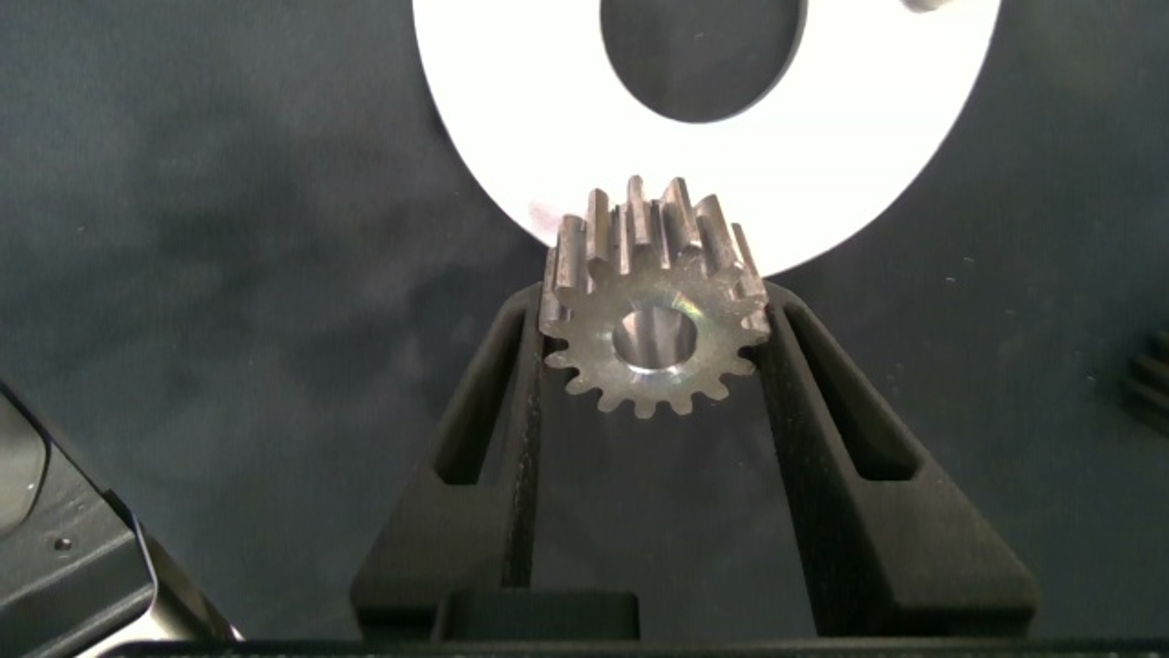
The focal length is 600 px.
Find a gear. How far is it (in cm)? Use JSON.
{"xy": [654, 295], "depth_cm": 10.2}
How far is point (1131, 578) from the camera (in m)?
0.21
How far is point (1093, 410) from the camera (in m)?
0.19
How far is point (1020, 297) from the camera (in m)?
0.17
